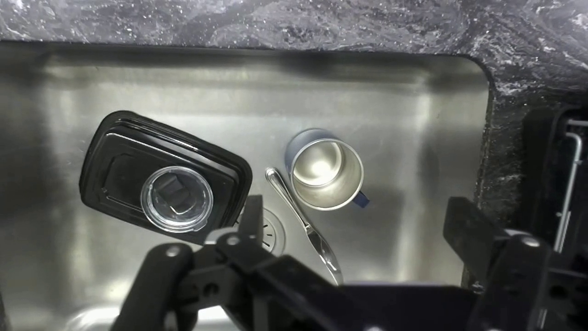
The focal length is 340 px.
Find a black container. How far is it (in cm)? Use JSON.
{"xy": [124, 170], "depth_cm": 42.6}
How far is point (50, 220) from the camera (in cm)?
45.5
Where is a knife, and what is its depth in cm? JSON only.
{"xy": [298, 216], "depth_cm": 50.8}
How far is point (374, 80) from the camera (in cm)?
47.9
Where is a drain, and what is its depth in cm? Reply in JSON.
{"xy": [274, 232], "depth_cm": 51.6}
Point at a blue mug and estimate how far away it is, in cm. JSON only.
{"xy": [328, 176], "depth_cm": 49.3}
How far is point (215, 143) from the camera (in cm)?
47.8
